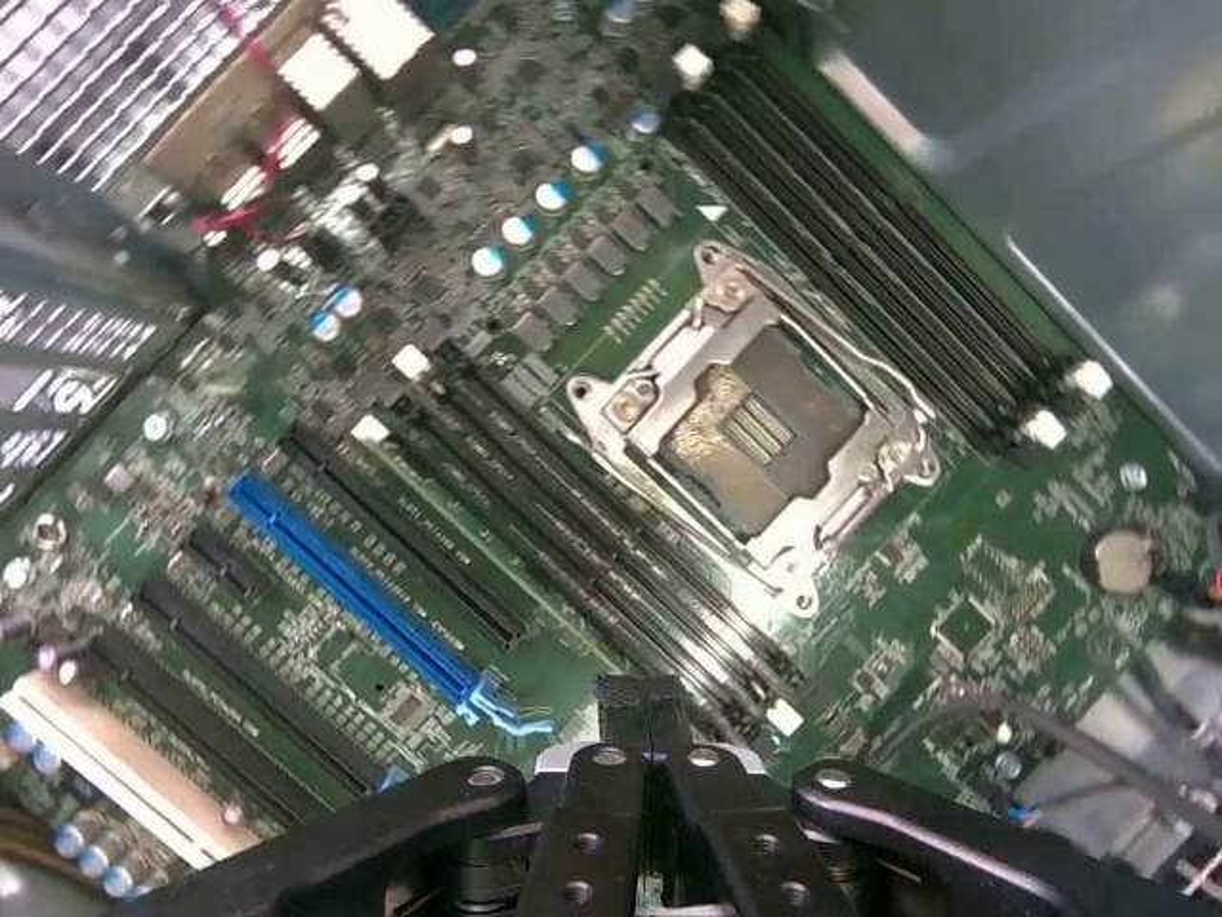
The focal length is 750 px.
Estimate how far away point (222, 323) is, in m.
0.218
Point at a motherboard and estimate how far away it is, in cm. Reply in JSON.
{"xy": [587, 362], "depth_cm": 22.6}
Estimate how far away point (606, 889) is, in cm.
7.3
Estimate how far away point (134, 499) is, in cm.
21.8
